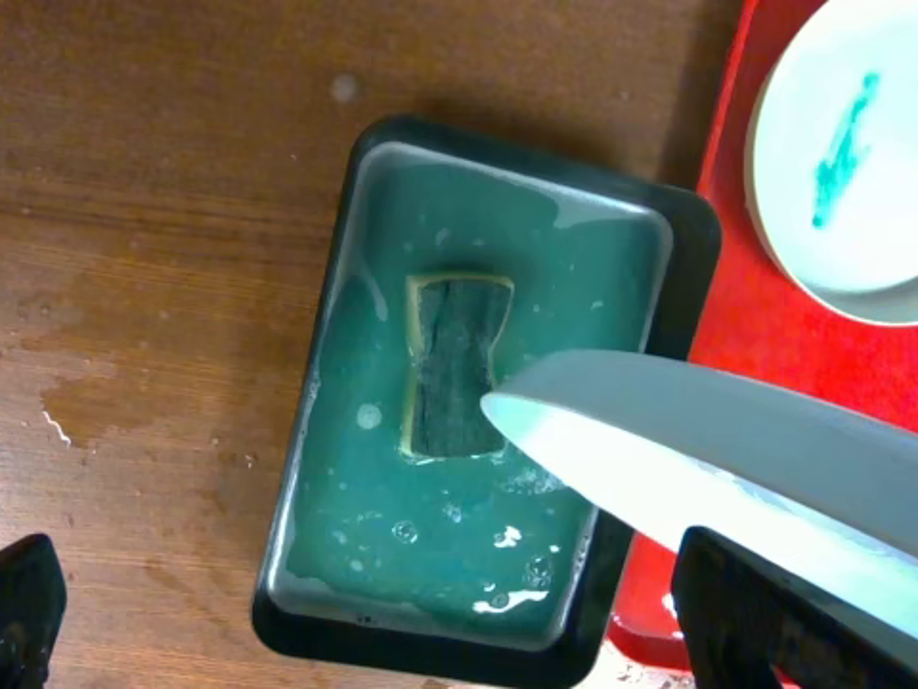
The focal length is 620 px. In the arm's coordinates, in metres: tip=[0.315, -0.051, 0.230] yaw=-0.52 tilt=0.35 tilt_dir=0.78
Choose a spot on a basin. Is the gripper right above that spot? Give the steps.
Basin: pixel (331, 345)
Going straight down, the gripper lands at: (329, 356)
Error right in the image ~ 0.001 m
Error up in the image ~ 0.005 m
Image right, in the arm's axes = (cos(yaw), sin(yaw)) = (cos(-0.52), sin(-0.52)) = (0.868, -0.497)
Image up, in the arm's axes = (-sin(yaw), cos(yaw)) = (0.497, 0.868)
Move = error right * image right + error up * image up = 0.001 * (0.868, -0.497) + 0.005 * (0.497, 0.868) = (0.003, 0.004) m
Target = tip + move = (0.315, -0.051) + (0.003, 0.004) = (0.318, -0.047) m
Length of the move = sqrt(0.003**2 + 0.004**2) = 0.005 m
Lined up (within 0.02 m)? 0.005 < 0.02, so yes
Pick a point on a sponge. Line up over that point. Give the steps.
Sponge: pixel (458, 364)
Going straight down, the gripper lands at: (329, 356)
Error right in the image ~ 0.065 m
Error up in the image ~ -0.003 m
Image right, in the arm's axes = (cos(yaw), sin(yaw)) = (cos(-0.52), sin(-0.52)) = (0.868, -0.497)
Image up, in the arm's axes = (-sin(yaw), cos(yaw)) = (0.497, 0.868)
Move = error right * image right + error up * image up = 0.065 * (0.868, -0.497) + (-0.003) * (0.497, 0.868) = (0.055, -0.035) m
Target = tip + move = (0.315, -0.051) + (0.055, -0.035) = (0.370, -0.086) m
Length of the move = sqrt(0.055**2 + (-0.035)**2) = 0.065 m
Already lined up (within 0.02 m)? 0.065 >= 0.02, so no
